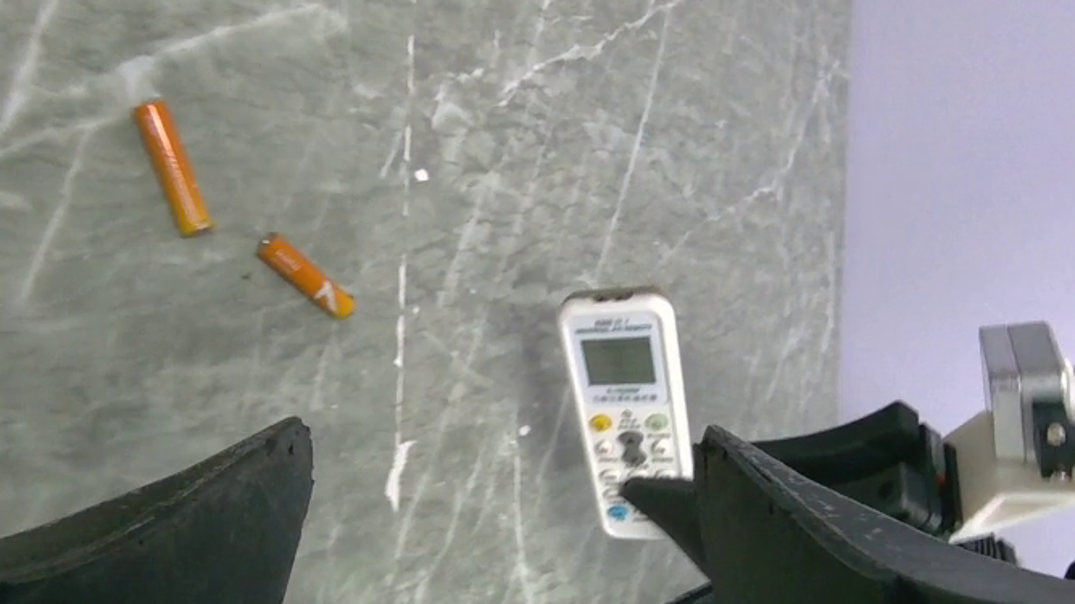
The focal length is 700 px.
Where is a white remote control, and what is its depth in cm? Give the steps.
Location: (619, 335)
Edge pixels: (578, 420), (685, 406)
Size in pixels = sqrt((685 - 578)**2 + (420 - 406)**2) = 108 px
True size ~ 4.8 cm
Distance from the camera = focal length * true size / size in pixels = 700 * 4.8 / 108 = 31.1 cm
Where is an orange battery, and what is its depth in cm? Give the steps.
Location: (153, 121)
Edge pixels: (147, 104), (199, 234)
Size in pixels = sqrt((199 - 147)**2 + (234 - 104)**2) = 140 px
True size ~ 4.3 cm
Distance from the camera = focal length * true size / size in pixels = 700 * 4.3 / 140 = 21.5 cm
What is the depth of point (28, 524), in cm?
20.7
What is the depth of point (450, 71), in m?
0.327
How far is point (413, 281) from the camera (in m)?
0.314
